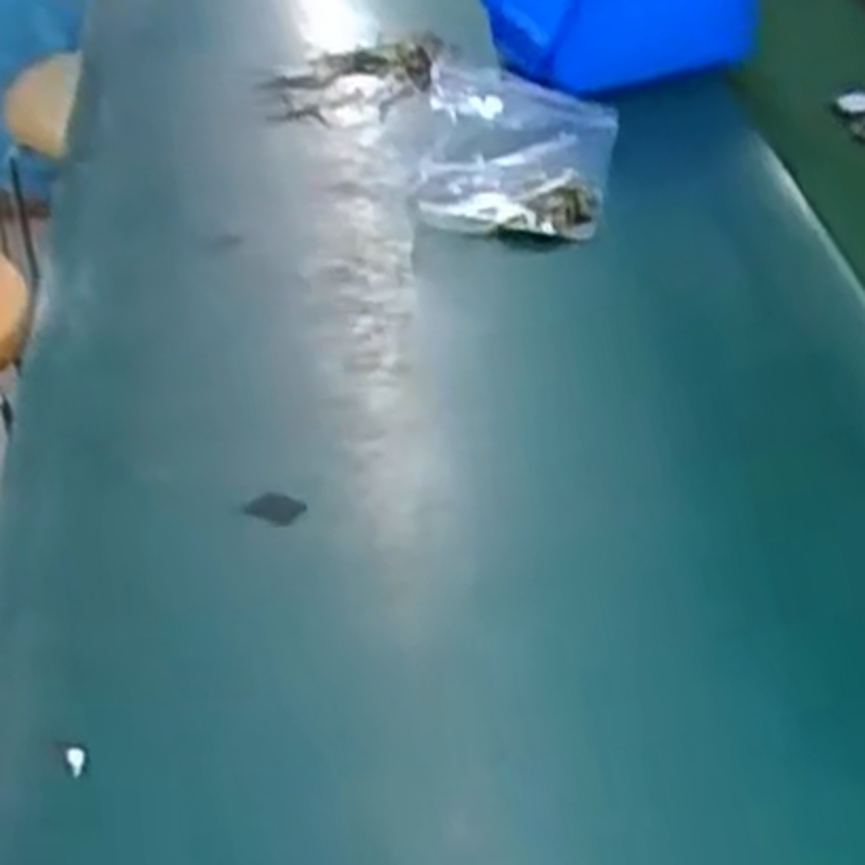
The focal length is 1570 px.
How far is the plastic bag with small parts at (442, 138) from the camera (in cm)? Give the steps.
Opposite edges: (269, 80), (601, 212)
True span ~ 18.2 cm
Apparent span = sqrt((601 - 269)**2 + (212 - 80)**2) = 357 px
Depth = focal length * true span / apparent span = 1570 * 18.2 / 357 = 80.0 cm
